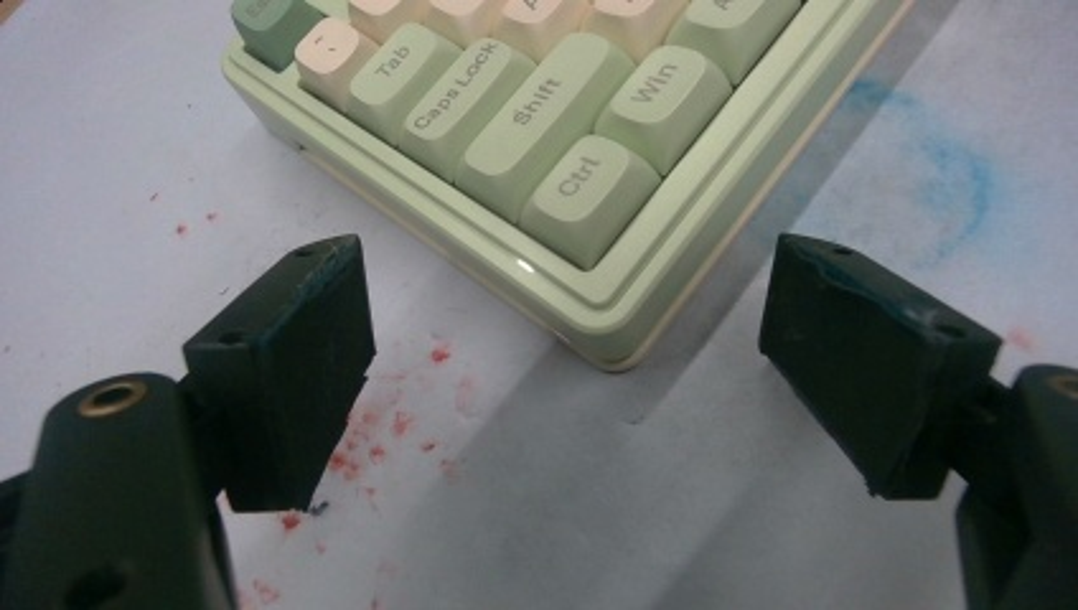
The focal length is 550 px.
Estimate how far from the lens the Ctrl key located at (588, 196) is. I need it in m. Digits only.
0.098

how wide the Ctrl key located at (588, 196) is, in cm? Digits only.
2.2

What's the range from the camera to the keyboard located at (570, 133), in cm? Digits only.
10.8

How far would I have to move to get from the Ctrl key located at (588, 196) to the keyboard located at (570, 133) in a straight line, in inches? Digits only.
0.7

